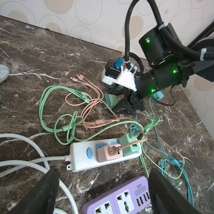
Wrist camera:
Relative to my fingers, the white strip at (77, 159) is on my left.
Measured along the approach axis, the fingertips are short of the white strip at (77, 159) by 4.4 inches.
